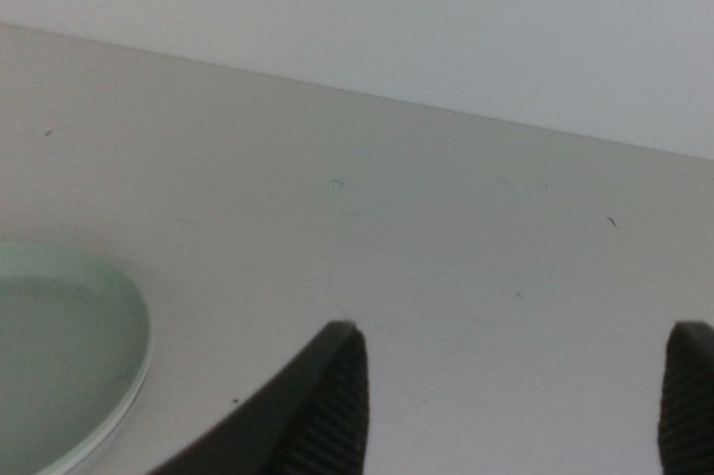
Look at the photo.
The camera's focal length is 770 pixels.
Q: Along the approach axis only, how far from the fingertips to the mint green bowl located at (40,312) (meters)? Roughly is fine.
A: 0.29
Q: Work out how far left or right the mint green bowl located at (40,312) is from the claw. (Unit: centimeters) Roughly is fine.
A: 26 to the left
